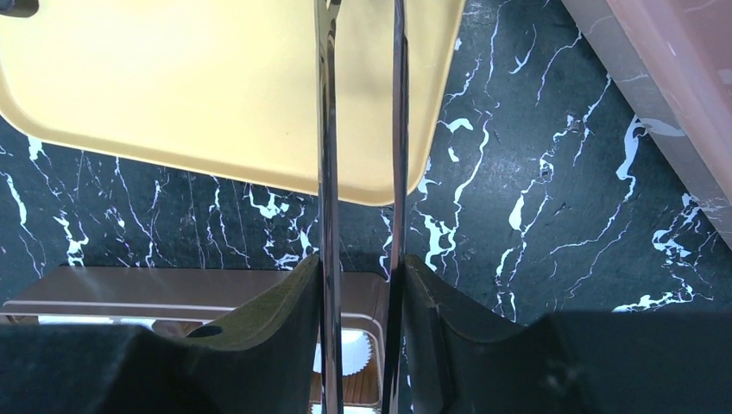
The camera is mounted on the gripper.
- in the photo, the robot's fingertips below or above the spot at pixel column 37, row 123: below
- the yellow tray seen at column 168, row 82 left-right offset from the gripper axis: left by 0.129m
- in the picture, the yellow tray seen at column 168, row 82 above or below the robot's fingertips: above
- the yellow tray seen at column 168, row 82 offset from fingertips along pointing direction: 0.146m
